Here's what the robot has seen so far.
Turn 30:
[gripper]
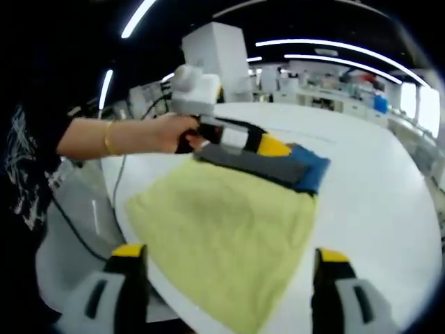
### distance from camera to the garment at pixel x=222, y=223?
22.6 cm

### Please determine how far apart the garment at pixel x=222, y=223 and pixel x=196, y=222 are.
4.6 cm

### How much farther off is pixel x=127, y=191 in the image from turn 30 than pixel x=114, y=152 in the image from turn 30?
16.0 cm

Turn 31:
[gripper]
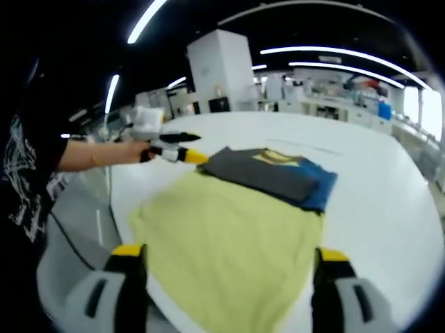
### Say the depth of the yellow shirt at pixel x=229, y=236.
22.2 cm

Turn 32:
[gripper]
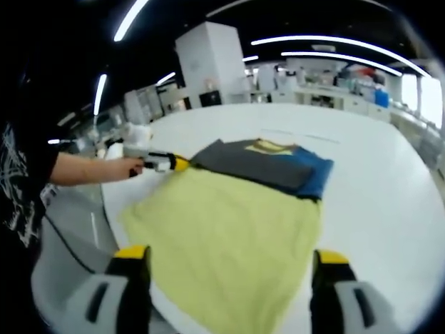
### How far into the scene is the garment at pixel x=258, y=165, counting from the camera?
33.9 cm

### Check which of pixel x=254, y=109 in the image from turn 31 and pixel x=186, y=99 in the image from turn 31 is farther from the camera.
pixel x=186, y=99 in the image from turn 31

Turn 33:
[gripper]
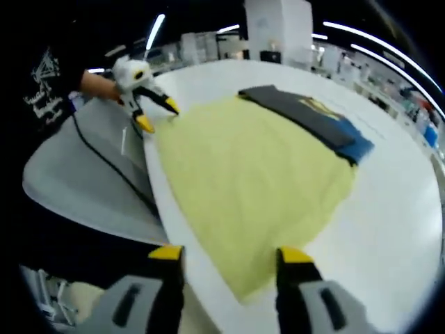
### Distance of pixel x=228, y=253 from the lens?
12.5 cm

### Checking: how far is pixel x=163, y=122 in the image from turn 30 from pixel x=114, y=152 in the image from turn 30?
10.6 cm

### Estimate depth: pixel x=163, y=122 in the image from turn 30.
18.5 cm

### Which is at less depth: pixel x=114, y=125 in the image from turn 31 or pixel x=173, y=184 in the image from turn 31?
pixel x=173, y=184 in the image from turn 31

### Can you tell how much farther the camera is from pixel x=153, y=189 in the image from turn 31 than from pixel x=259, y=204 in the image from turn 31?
11.6 cm

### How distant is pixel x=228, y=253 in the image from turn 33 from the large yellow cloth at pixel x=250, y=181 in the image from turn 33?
8.6 cm

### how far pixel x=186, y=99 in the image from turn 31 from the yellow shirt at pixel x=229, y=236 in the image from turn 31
622.8 cm

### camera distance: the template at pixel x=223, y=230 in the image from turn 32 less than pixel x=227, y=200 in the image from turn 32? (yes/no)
yes

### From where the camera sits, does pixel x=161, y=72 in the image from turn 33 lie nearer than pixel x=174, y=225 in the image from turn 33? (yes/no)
no

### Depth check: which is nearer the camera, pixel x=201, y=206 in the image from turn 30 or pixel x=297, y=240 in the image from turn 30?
pixel x=297, y=240 in the image from turn 30

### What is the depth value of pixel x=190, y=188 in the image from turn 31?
35.1 cm

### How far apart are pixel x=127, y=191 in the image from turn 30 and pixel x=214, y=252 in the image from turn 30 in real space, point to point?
32.5 cm

